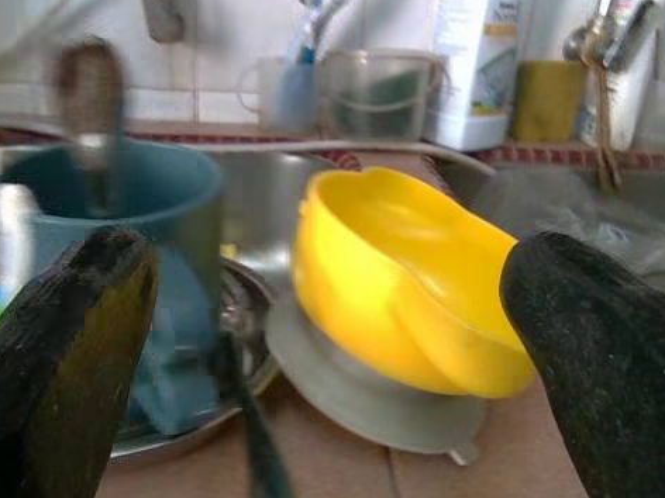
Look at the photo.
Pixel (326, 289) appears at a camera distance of 0.200 metres.
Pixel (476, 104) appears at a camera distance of 0.581 metres.
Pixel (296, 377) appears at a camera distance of 0.214 metres.
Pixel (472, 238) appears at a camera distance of 0.268 metres.
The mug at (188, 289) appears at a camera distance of 0.167 metres.
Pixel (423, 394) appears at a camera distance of 0.205 metres.
